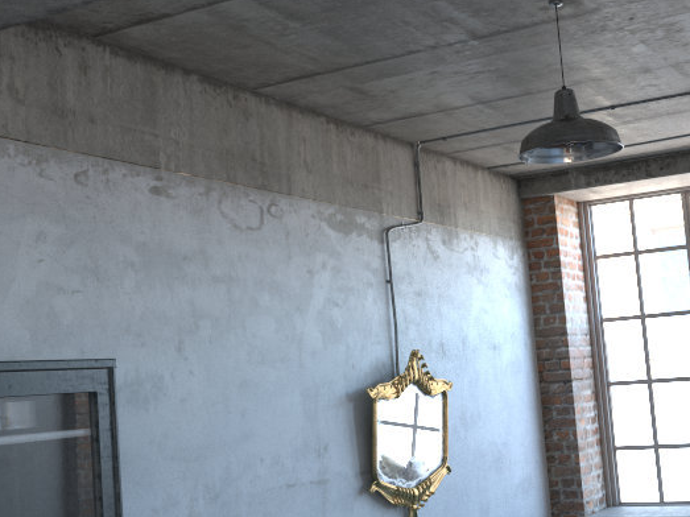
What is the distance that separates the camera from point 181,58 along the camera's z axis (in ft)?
20.2

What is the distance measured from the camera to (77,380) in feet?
14.6

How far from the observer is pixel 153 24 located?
556 cm

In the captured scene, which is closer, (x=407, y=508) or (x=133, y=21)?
(x=133, y=21)

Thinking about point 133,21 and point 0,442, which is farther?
point 133,21

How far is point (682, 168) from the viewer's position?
9.97 m

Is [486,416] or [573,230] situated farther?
[573,230]

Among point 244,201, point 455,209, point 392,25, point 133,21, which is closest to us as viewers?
point 133,21

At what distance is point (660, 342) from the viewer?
427 inches

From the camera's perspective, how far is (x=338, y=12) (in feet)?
18.4

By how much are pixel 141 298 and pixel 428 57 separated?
6.89 feet

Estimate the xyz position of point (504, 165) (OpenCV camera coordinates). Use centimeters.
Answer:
(136, -80, 1002)

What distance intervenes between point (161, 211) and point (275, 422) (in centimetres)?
147

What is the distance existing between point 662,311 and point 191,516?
6236mm

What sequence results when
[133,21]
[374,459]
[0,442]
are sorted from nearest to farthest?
1. [0,442]
2. [133,21]
3. [374,459]

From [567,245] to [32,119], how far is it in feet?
21.5

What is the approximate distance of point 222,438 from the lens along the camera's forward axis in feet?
20.4

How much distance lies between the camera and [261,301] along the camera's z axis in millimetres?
6720

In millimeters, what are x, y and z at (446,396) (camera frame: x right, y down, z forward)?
(737, 1001, 8512)

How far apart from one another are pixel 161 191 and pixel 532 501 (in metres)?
5.38

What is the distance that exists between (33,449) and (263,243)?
2765 millimetres

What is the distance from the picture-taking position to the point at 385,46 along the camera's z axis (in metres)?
6.23

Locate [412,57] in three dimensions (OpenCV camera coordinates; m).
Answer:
(0.37, -1.11, 6.47)
